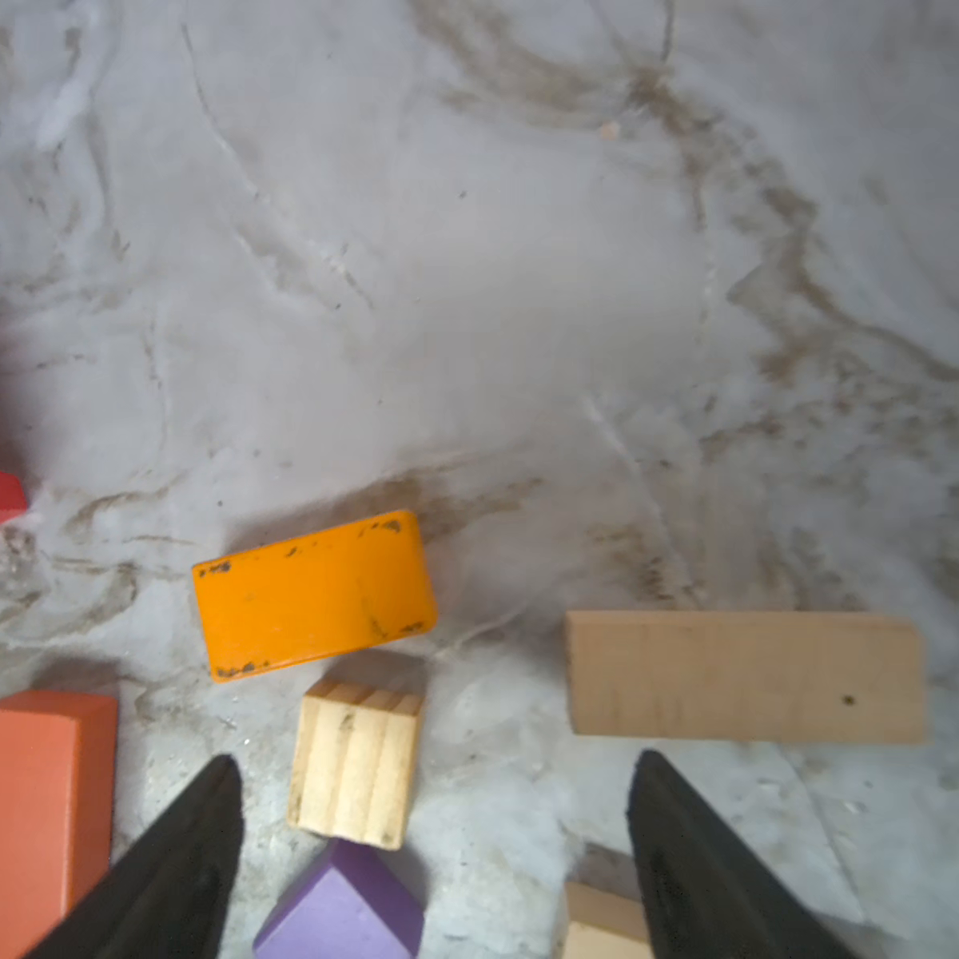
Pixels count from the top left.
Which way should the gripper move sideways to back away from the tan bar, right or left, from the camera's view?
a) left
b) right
a) left
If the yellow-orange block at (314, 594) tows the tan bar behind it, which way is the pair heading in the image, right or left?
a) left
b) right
a) left
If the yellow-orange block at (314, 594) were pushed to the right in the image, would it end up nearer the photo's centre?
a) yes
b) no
a) yes
